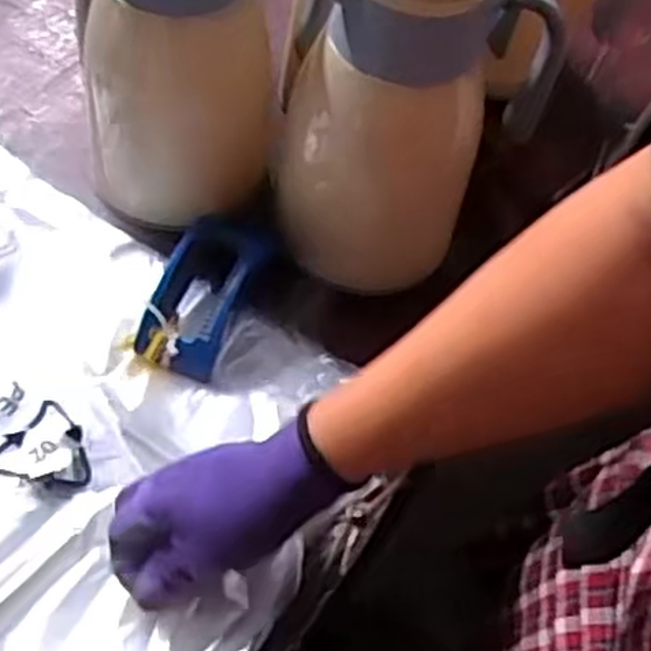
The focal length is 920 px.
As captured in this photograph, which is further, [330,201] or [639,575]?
[330,201]

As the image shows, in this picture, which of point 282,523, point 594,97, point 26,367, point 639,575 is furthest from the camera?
point 594,97

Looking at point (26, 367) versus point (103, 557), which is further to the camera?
point (26, 367)

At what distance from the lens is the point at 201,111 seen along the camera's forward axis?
63.0 cm

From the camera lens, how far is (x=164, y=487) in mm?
496

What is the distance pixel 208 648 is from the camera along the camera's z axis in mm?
519

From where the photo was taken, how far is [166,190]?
2.294ft

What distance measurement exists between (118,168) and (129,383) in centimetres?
21.3

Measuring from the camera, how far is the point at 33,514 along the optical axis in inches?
22.04

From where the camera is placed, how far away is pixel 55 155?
2.430ft

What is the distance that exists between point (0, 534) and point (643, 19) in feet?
2.484

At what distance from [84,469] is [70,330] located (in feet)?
0.344

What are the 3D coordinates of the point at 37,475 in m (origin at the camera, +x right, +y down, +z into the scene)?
(-0.182, 0.094, 0.575)

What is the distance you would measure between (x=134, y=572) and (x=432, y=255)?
30.3 centimetres

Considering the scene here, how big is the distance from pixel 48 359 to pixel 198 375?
4.08 inches

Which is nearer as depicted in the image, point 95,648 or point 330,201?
point 95,648

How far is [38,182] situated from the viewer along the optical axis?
0.713 meters

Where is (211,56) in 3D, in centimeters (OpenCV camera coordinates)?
(-7.7, -18.0, 60.1)

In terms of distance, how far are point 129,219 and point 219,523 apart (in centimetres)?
30.9

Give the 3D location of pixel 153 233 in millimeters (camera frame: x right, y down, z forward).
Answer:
(-133, -71, 699)

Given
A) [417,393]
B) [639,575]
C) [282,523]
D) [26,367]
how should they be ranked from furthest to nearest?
[26,367] > [639,575] > [282,523] > [417,393]

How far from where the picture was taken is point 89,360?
623mm

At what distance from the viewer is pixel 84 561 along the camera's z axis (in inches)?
21.68
